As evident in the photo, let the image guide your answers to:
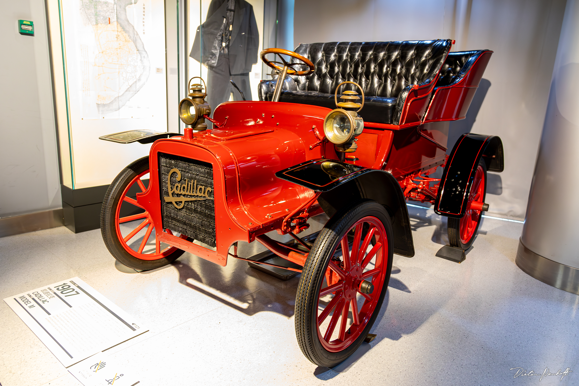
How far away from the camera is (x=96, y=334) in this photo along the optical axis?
1.96 m

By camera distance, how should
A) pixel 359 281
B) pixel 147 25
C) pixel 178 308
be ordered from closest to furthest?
1. pixel 359 281
2. pixel 178 308
3. pixel 147 25

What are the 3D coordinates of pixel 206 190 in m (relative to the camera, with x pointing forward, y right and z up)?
(1.93, -0.42, 0.01)

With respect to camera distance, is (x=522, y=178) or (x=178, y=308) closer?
(x=178, y=308)

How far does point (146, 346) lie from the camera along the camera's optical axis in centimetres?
190

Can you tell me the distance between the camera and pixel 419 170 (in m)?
3.02

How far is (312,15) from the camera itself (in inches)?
198

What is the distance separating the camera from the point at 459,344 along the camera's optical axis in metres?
2.03

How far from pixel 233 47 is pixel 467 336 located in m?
3.70

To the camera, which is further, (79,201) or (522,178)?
(522,178)

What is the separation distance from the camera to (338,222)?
5.38 feet

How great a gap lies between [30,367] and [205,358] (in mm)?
767

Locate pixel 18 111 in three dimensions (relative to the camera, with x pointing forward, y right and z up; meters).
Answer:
(3.08, -2.17, 0.65)

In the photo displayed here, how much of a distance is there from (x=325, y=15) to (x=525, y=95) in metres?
2.53

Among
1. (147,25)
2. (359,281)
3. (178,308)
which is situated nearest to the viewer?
(359,281)

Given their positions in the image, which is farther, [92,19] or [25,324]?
[92,19]

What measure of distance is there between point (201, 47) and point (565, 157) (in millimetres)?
3373

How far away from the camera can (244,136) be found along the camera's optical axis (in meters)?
2.08

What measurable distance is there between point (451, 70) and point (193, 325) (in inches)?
120

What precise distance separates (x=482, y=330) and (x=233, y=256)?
4.77 feet

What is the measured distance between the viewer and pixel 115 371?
172 cm

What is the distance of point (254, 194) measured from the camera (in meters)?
1.98

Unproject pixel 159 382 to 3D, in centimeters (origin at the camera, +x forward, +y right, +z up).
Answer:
(168, -56, -82)
